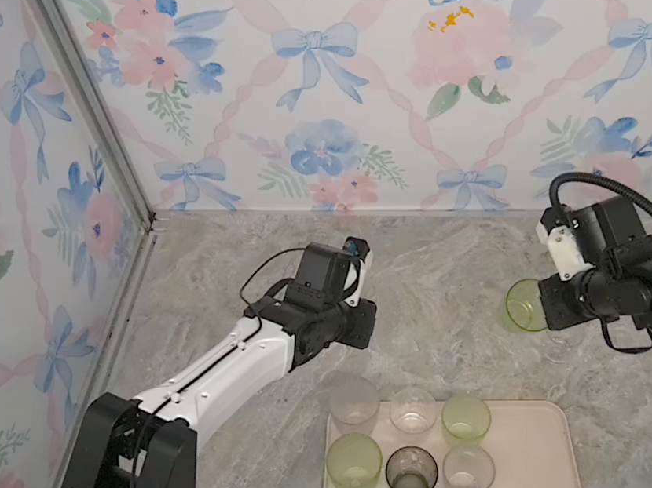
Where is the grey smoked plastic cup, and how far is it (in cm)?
(412, 471), 87.8 cm
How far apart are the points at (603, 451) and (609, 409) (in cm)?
7.7
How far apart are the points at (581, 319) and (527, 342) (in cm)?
34.4
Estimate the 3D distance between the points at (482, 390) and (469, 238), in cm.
35.7
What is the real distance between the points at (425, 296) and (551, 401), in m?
0.30
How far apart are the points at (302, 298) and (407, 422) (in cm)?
34.3
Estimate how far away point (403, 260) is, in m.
1.17
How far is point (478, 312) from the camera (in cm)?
108.8
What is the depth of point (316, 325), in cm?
67.4
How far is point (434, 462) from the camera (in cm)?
82.1
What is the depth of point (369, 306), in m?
0.81
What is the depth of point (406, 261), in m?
1.17
